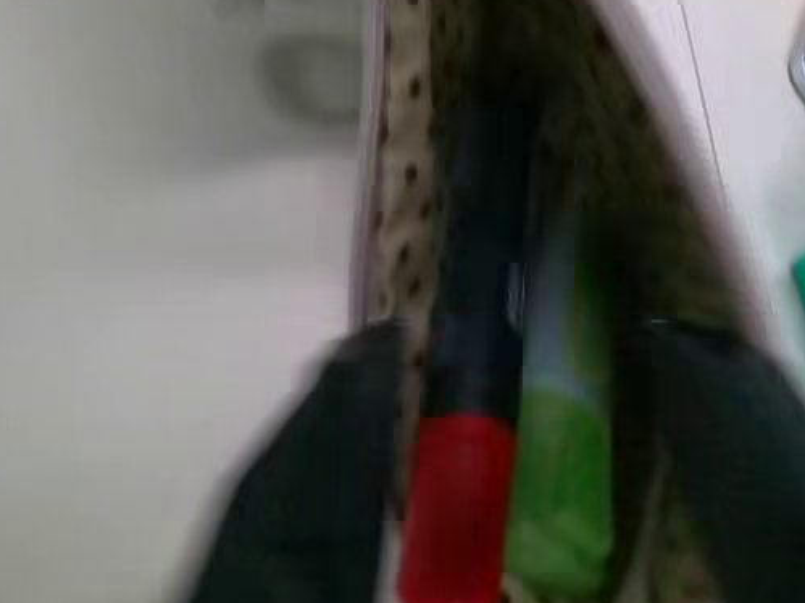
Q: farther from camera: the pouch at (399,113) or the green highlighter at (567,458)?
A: the pouch
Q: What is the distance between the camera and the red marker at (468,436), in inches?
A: around 4.2in
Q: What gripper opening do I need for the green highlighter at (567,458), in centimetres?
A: around 1.6cm
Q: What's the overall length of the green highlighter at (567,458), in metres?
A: around 0.067m
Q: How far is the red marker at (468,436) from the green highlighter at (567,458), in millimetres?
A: around 17mm
